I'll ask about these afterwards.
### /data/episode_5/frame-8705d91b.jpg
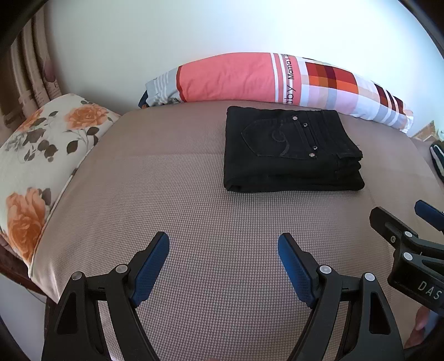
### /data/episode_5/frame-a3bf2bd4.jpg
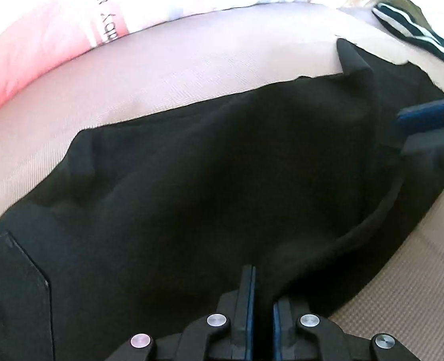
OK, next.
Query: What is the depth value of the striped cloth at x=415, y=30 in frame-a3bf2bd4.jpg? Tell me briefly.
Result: It's about 507mm away.
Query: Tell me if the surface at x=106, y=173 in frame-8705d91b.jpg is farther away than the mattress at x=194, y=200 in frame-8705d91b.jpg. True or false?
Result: true
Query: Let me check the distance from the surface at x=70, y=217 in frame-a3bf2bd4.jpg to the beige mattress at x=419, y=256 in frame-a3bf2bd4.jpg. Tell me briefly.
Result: Close to 255mm.
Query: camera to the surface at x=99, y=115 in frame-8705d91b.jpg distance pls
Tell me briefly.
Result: Roughly 459mm from the viewpoint.
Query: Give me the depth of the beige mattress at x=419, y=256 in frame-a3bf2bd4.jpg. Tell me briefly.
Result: 128mm or so.
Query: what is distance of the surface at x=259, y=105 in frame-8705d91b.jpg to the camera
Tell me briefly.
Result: Its depth is about 442mm.
